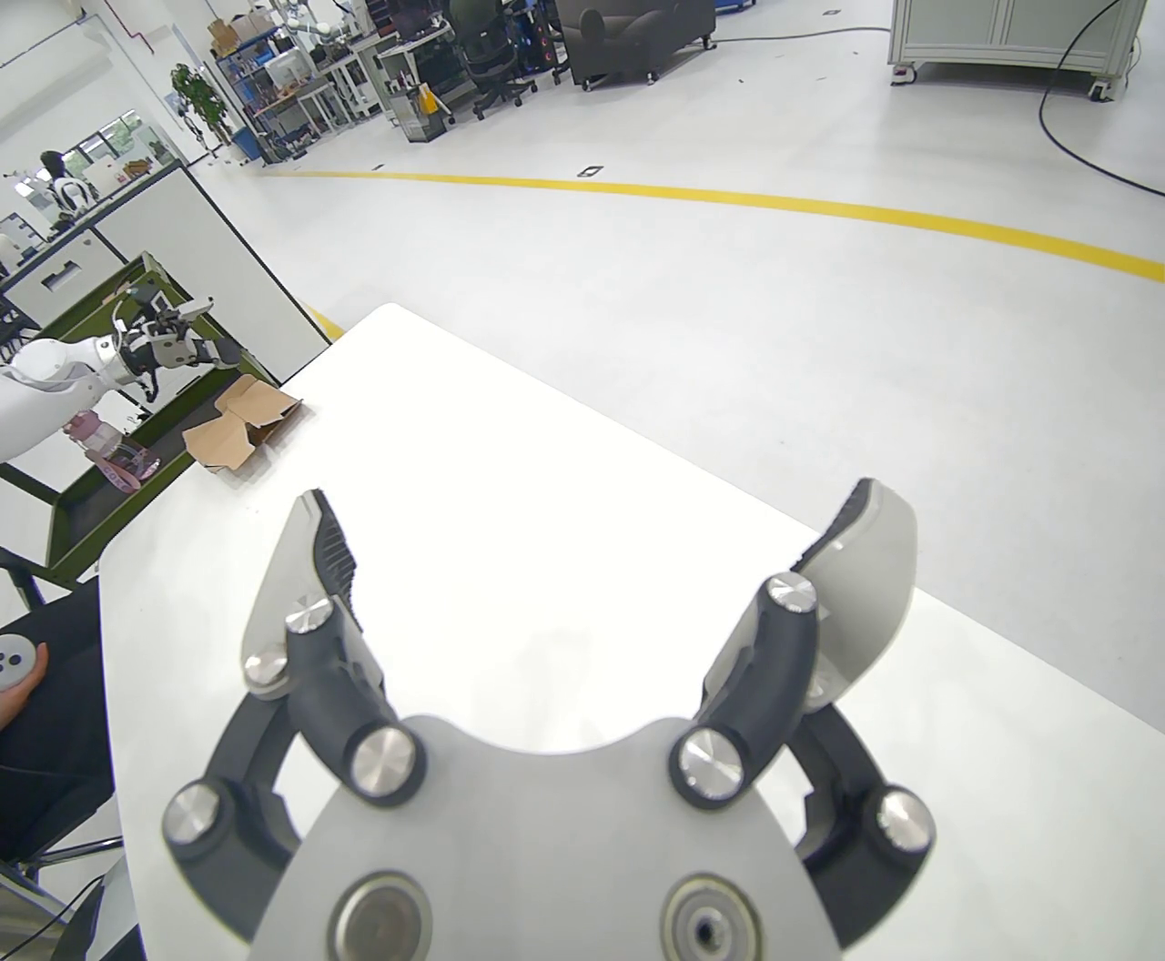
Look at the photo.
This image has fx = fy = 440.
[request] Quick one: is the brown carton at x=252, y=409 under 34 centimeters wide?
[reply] Yes.
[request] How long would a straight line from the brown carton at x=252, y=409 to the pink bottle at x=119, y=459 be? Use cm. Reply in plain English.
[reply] I'd say 64.1 centimeters.
